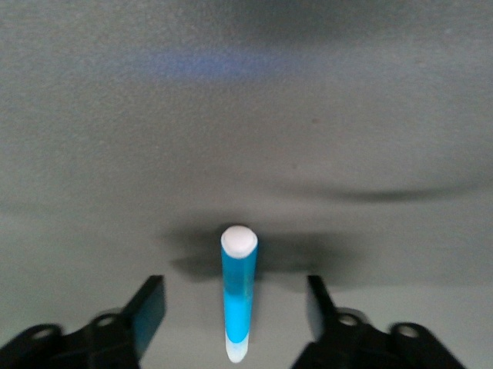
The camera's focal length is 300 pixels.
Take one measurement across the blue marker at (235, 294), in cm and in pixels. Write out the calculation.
Actual span ~ 1.4 cm
Endpoints: (223, 294), (252, 294)
Apparent span = 252 - 223 = 29 px
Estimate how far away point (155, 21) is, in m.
0.075
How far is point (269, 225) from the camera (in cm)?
12.3
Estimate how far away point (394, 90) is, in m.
0.080
